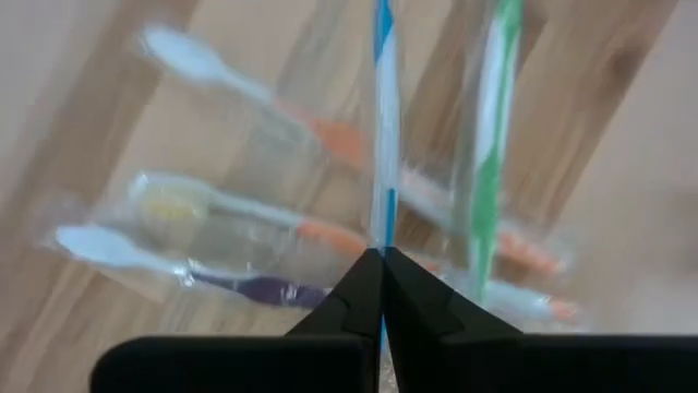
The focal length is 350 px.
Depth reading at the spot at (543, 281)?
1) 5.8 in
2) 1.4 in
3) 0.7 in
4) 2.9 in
1
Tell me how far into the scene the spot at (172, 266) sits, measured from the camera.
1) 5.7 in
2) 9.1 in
1
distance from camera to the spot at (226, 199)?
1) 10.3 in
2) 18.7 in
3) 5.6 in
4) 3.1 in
3
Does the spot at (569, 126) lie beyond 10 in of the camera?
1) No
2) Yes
1
